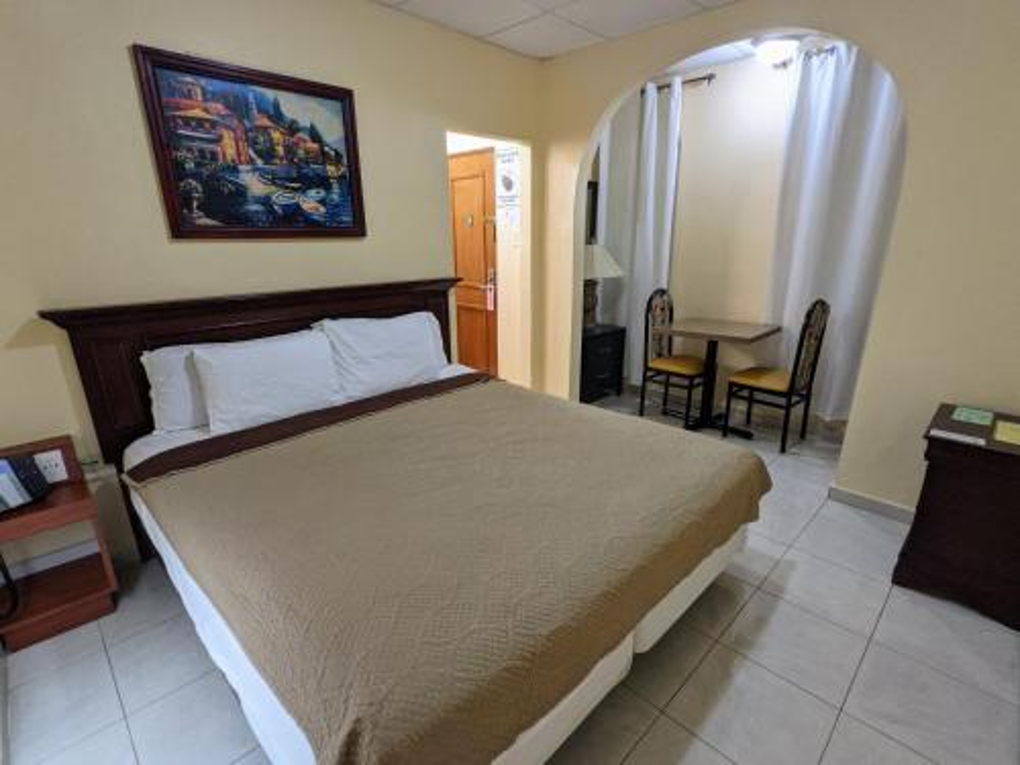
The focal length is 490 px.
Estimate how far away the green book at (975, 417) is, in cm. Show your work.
Edges: (952, 412), (994, 419)
True size ≈ 17.6 cm
Size in pixels = √((994 − 952)² + (419 − 412)²) = 43 px
Depth = focal length × true size ÷ size in pixels = 490 × 17.6 ÷ 43 = 200.6 cm
